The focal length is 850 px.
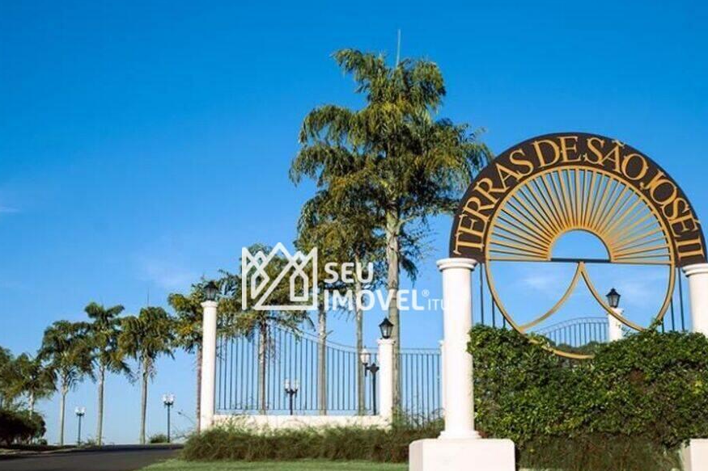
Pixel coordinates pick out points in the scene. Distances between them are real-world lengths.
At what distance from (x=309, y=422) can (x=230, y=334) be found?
265 cm

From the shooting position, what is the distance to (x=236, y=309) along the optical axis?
2774 cm

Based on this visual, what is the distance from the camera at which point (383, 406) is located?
19.5 meters

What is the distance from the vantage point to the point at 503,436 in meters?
9.47

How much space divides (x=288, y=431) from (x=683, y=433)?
10.3 m

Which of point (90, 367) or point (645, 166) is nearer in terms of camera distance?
point (645, 166)

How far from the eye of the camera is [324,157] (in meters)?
25.5

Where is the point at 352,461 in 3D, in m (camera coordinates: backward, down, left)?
(-17.51, 4.71, 0.03)

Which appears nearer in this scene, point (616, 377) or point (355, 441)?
point (616, 377)

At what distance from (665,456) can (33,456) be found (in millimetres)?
19520

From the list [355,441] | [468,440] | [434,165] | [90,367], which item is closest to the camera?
[468,440]

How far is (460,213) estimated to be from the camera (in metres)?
10.3

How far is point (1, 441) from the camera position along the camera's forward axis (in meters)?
35.2

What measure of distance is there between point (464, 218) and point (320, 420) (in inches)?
379

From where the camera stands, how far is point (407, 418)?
1891 cm

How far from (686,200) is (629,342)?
2155mm

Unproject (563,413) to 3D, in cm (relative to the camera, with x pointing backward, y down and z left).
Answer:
(-938, 197, -232)

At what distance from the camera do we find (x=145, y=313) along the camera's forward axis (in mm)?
44311

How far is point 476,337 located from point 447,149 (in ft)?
51.2

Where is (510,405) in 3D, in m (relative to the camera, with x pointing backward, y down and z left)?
(-9.46, 1.90, -1.76)

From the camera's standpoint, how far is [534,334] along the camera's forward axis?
32.3 feet

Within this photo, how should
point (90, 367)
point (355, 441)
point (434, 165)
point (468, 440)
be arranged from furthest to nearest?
point (90, 367)
point (434, 165)
point (355, 441)
point (468, 440)

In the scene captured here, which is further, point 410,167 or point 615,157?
point 410,167
